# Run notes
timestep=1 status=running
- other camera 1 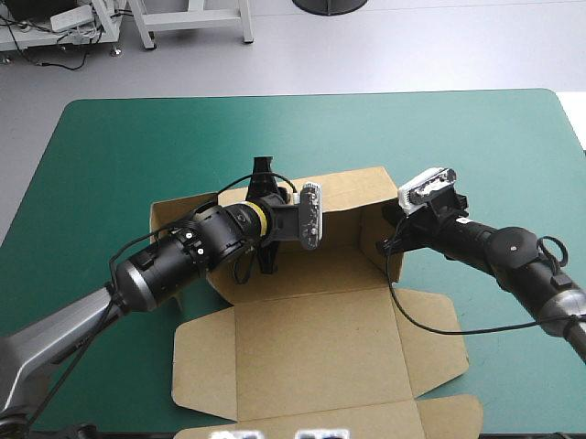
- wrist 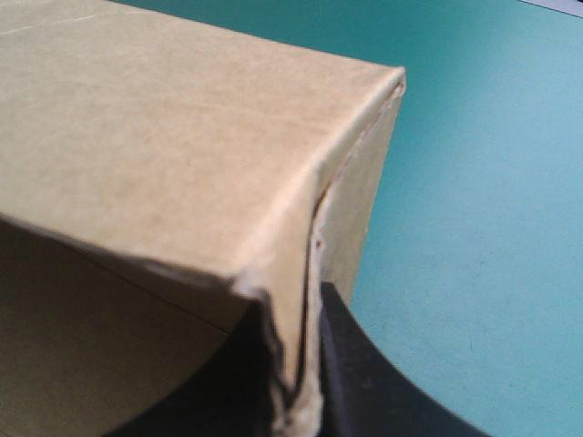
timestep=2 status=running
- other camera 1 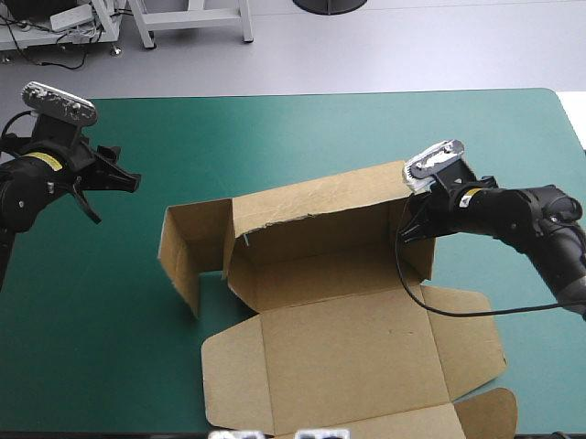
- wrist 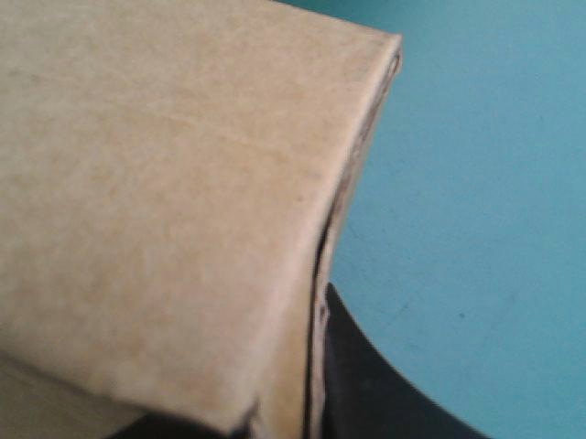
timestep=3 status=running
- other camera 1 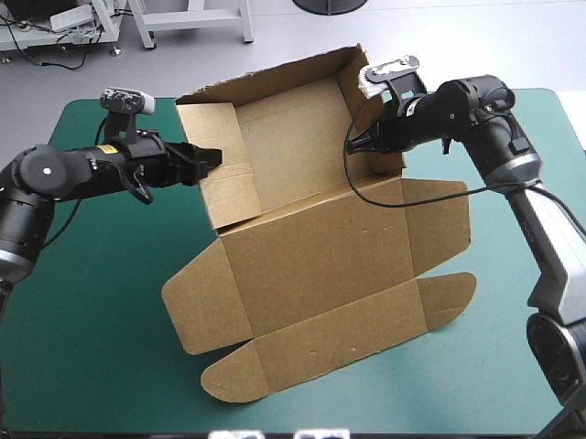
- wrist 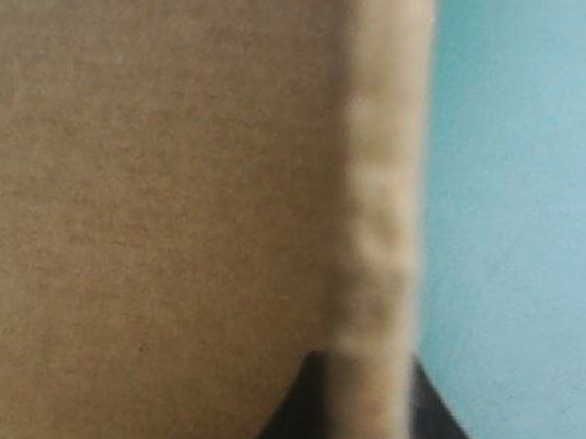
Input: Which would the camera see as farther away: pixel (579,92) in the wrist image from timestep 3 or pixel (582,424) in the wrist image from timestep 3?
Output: pixel (579,92) in the wrist image from timestep 3
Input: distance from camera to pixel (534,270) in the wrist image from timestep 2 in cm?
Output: 31.1 cm
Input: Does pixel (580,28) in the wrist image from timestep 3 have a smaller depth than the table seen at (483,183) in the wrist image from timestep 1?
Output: no
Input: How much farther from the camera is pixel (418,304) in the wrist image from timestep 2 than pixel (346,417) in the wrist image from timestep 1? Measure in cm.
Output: 23.5 cm
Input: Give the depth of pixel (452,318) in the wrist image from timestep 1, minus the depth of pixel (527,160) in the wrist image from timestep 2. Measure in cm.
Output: -7.5 cm
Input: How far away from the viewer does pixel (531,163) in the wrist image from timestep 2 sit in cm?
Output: 33.7 cm
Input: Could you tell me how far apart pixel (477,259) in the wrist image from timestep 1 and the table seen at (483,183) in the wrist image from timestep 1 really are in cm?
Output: 6.4 cm
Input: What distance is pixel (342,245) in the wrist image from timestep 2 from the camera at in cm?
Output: 30.9 cm
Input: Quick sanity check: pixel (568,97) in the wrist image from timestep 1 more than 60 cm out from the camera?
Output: no
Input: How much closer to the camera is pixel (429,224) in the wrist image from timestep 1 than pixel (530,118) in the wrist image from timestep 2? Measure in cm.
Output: 4.8 cm
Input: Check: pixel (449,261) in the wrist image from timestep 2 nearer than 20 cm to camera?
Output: no
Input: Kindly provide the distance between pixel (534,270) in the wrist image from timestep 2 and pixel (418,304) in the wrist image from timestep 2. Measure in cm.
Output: 8.6 cm
